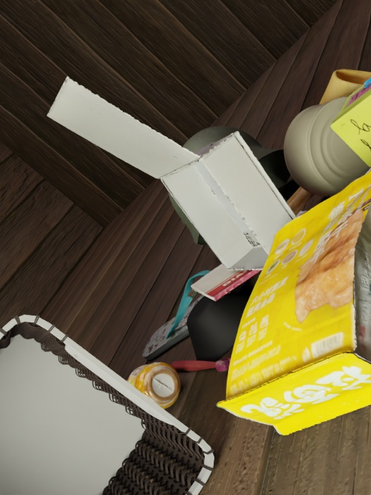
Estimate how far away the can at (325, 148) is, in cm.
84.8
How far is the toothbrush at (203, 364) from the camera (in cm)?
84.0
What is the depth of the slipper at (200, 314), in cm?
101.2
